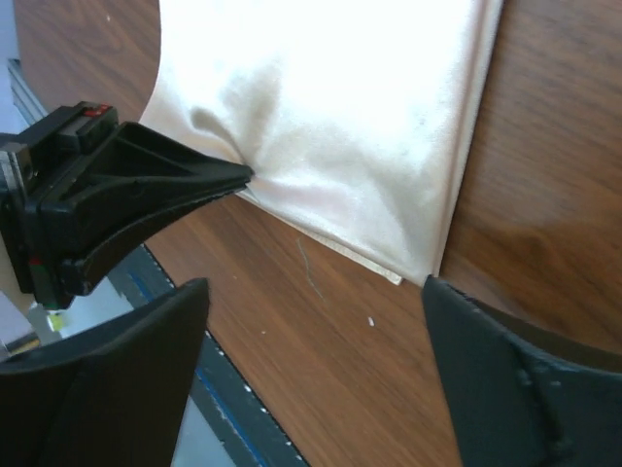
Along the line the hand is pointing, how far ahead of the fingertips does the cloth located at x=346, y=99 lie, in centimeters? 9.0 cm.
I need to line up with the cloth located at x=346, y=99. How far sideways, in centimeters? Right by 1.5 cm.
